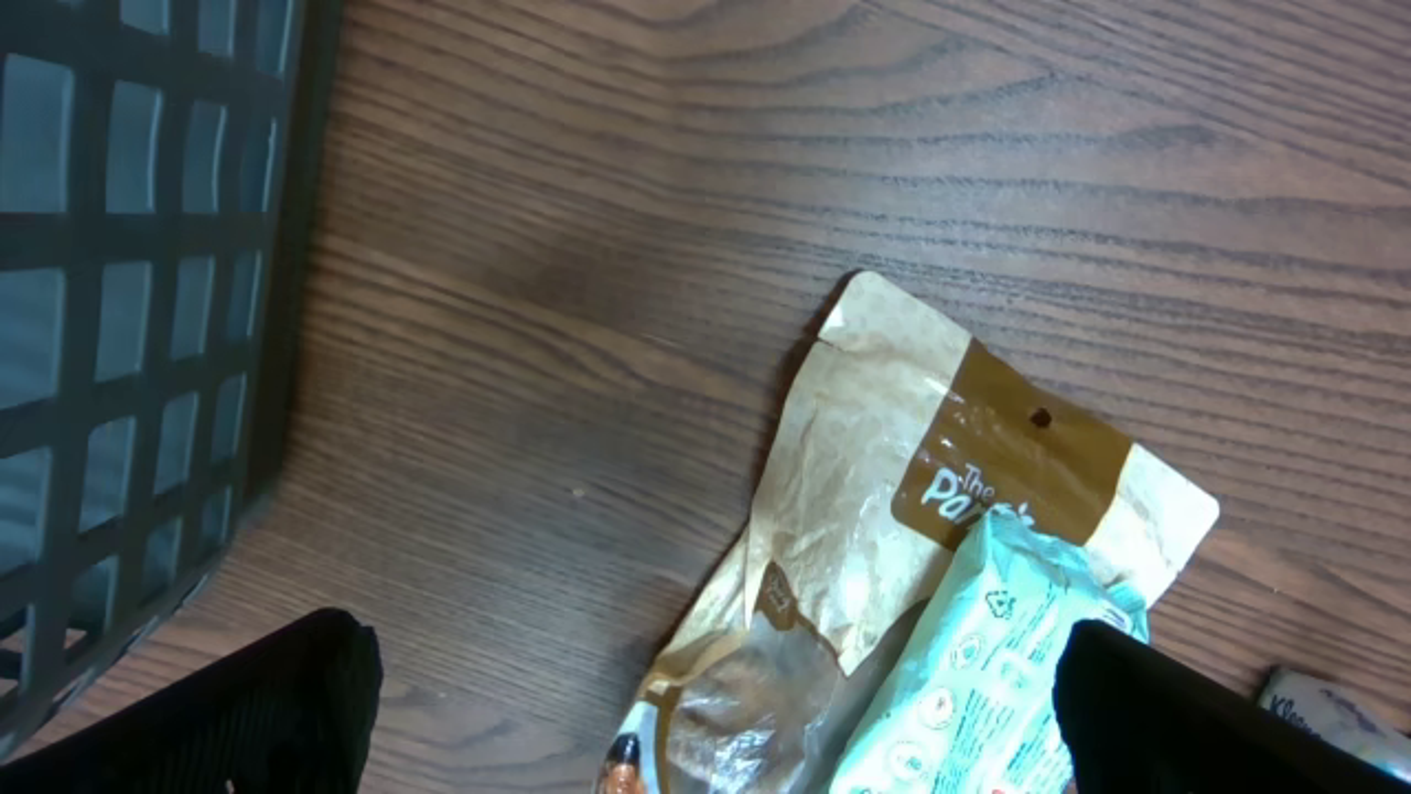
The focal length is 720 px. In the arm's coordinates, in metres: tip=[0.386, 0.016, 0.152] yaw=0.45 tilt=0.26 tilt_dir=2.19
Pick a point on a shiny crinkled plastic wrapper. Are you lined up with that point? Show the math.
Shiny crinkled plastic wrapper: pixel (922, 440)
Spot straight below the gripper: (725, 408)
Offset right in the picture ≈ 0.061 m
Offset up in the picture ≈ -0.003 m
Picture right, in the arm's axes = (cos(yaw), sin(yaw)) = (cos(0.45), sin(0.45)) = (0.900, 0.435)
Picture up, in the arm's axes = (-sin(yaw), cos(yaw)) = (-0.435, 0.900)
Move = offset right · picture right + offset up · picture up = 0.061 · (0.900, 0.435) + (-0.003) · (-0.435, 0.900) = (0.056, 0.024) m
Target = tip + move = (0.386, 0.016) + (0.056, 0.024) = (0.442, 0.040) m
Length of the move = √(0.056² + 0.024²) = 0.061 m
Lined up (within 0.02 m)? 0.061 ≥ 0.02, so no
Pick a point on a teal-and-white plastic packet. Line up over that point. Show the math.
Teal-and-white plastic packet: pixel (957, 728)
Spot straight below the gripper: (725, 408)
Offset right in the picture ≈ 0.073 m
Offset up in the picture ≈ -0.086 m
Picture right, in the arm's axes = (cos(yaw), sin(yaw)) = (cos(0.45), sin(0.45)) = (0.900, 0.435)
Picture up, in the arm's axes = (-sin(yaw), cos(yaw)) = (-0.435, 0.900)
Move = offset right · picture right + offset up · picture up = 0.073 · (0.900, 0.435) + (-0.086) · (-0.435, 0.900) = (0.103, -0.046) m
Target = tip + move = (0.386, 0.016) + (0.103, -0.046) = (0.489, -0.030) m
Length of the move = √(0.103² + (-0.046)²) = 0.113 m
Lined up before the move (within 0.02 m)? 0.113 ≥ 0.02, so no
